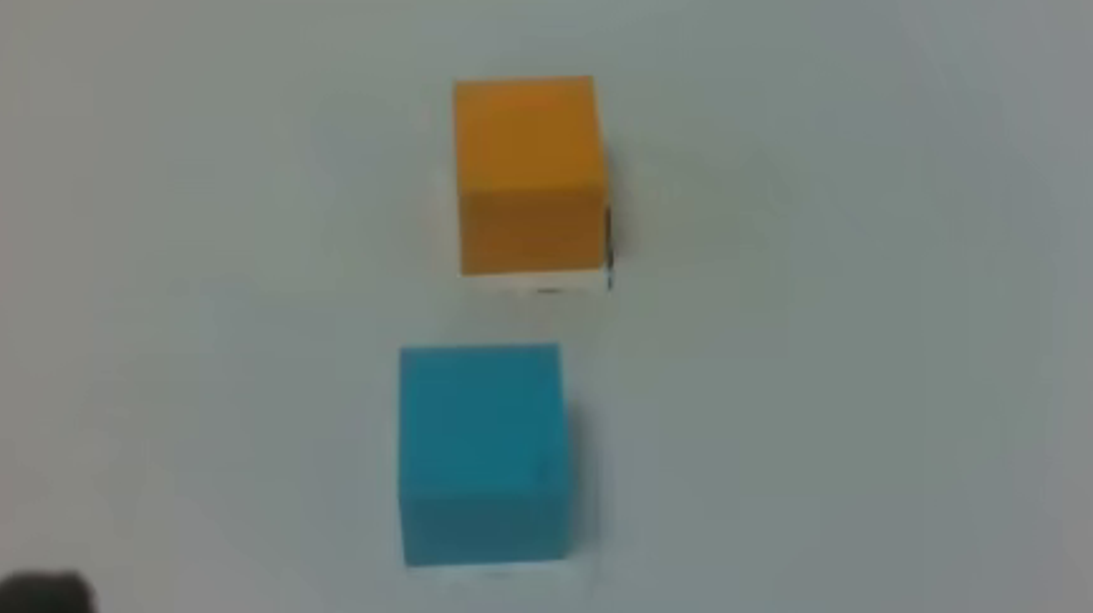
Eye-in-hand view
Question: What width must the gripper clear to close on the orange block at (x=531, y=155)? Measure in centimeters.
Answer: Around 4.0 cm.

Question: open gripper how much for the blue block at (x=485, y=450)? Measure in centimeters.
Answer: Around 4.0 cm.

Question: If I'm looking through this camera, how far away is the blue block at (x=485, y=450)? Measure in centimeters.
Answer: Around 36.4 cm.

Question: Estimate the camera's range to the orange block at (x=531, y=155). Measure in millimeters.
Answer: Around 417 mm.

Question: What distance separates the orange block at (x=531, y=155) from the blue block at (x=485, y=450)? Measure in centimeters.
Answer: Around 9.0 cm.

